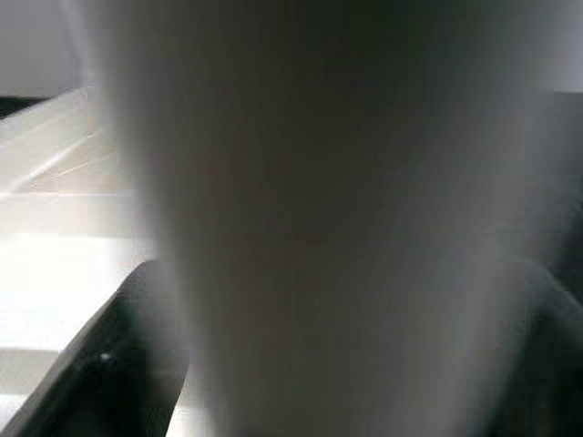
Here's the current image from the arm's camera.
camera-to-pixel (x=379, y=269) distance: 6.4 centimetres.
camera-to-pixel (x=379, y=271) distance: 6.5 centimetres.
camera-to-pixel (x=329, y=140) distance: 4.8 centimetres.
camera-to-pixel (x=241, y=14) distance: 4.9 centimetres.
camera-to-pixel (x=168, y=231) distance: 7.1 centimetres.
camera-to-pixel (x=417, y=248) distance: 6.4 centimetres.
